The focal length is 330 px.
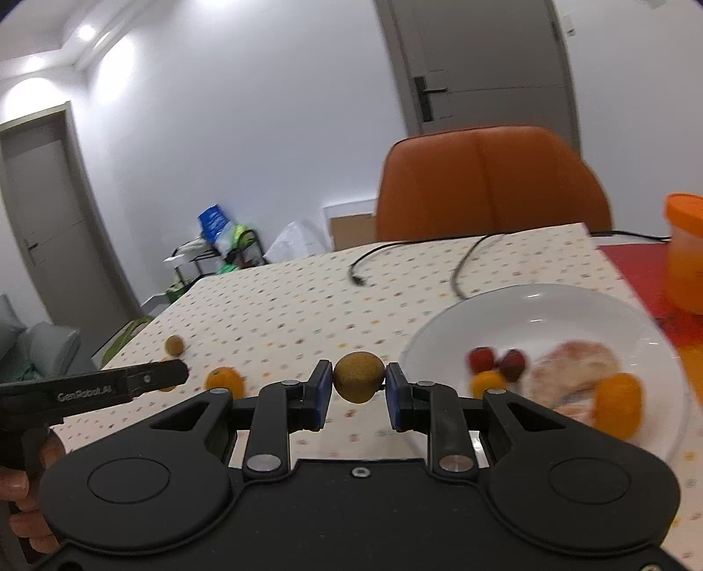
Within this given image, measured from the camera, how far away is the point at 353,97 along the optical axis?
1440mm

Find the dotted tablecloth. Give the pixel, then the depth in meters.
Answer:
[308,308], 0.402 meters

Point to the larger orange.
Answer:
[225,381]

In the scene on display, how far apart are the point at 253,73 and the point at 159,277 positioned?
1810mm

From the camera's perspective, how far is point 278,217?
187.0 cm

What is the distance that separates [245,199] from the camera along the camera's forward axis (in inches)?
73.10

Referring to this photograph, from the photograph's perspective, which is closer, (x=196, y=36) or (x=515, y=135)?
(x=515, y=135)

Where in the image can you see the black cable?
[459, 268]

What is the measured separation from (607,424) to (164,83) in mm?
2474

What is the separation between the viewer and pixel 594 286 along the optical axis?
298 mm

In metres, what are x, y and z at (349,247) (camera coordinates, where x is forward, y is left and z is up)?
(1.775, 0.064, 0.236)

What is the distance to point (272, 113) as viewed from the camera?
1.56 meters

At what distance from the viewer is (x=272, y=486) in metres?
0.05

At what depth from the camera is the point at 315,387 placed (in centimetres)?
10.6

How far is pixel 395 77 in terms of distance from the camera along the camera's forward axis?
133.8 cm

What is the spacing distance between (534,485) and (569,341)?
205mm

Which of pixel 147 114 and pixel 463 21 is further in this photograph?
pixel 147 114

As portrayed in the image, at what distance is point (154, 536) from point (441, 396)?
8.1 centimetres

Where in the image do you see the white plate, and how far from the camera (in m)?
[549, 316], 0.249 m

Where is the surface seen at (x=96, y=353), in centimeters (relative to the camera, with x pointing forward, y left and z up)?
(201.8, 217.4, -52.1)

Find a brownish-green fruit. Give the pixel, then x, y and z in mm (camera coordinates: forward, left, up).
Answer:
(358, 377), at (126, 1, -34)

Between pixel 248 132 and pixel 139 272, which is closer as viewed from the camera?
pixel 248 132
